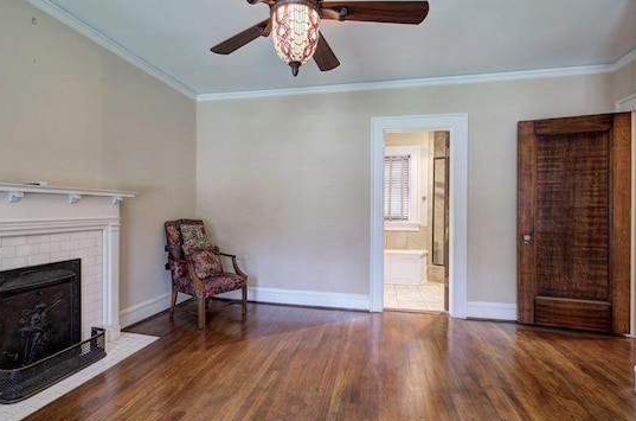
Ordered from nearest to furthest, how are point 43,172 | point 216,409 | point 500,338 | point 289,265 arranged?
point 216,409, point 43,172, point 500,338, point 289,265

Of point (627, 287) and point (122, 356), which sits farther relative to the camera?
point (627, 287)

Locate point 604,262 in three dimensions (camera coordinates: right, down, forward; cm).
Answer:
(271, 49, 315)

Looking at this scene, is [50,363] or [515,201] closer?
[50,363]

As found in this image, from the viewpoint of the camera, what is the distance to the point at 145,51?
2.99 meters

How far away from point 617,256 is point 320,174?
2.98 metres

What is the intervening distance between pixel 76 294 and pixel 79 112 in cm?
147

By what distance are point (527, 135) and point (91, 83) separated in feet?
13.5

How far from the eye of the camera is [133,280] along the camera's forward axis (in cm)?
316

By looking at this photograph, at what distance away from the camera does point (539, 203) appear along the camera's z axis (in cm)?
332

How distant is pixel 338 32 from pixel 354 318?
2.79m

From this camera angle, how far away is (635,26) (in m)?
2.62

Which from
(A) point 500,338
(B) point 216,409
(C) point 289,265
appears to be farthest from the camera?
(C) point 289,265

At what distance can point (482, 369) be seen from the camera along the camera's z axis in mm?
2450

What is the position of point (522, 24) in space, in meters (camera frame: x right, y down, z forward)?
(1.59, -1.45, 2.57)

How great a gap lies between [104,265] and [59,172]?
835 millimetres

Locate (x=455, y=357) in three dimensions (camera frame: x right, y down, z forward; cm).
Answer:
(111, 119, 264)

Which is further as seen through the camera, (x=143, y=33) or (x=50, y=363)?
(x=143, y=33)

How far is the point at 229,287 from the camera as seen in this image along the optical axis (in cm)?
330

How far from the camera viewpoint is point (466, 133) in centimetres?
356

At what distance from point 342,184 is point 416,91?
1317mm

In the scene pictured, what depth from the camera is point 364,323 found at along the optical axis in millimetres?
3388

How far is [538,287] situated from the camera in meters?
3.34
